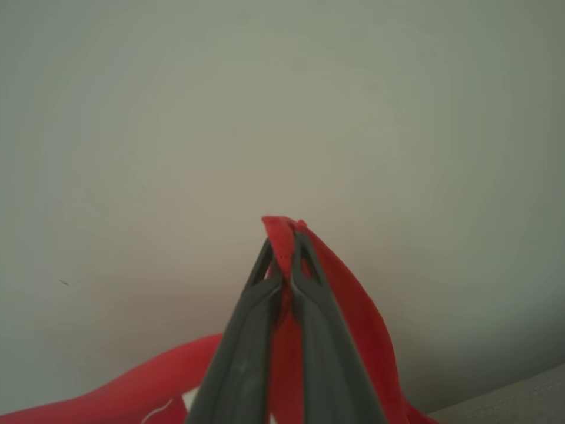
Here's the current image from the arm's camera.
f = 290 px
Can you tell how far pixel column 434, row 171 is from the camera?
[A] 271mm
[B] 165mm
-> A
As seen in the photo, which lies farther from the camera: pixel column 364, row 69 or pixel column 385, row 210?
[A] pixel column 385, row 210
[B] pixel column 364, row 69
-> A
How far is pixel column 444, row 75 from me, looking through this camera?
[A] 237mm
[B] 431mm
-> A
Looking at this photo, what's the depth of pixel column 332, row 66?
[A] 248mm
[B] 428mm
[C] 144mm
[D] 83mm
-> A
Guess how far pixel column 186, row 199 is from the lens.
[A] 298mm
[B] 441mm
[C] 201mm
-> A
